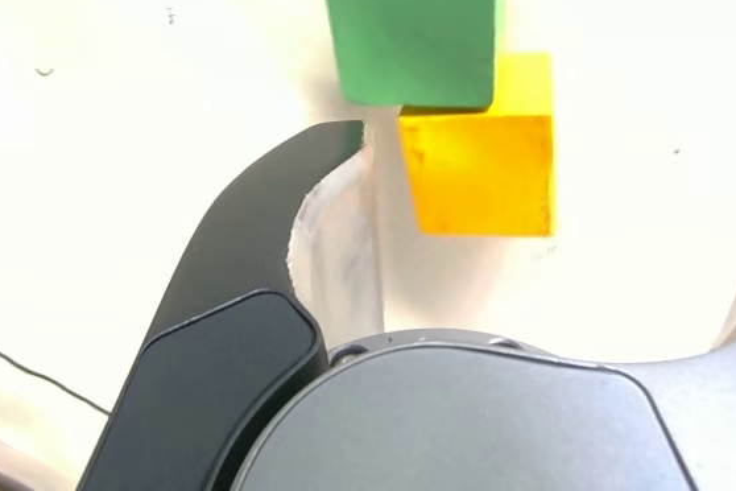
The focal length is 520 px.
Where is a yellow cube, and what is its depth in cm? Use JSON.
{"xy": [478, 156], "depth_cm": 13.8}
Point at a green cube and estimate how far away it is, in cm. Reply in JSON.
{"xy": [414, 7], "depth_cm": 12.0}
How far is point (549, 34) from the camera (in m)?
0.154
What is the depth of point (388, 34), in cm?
12.6
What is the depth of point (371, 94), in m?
0.137
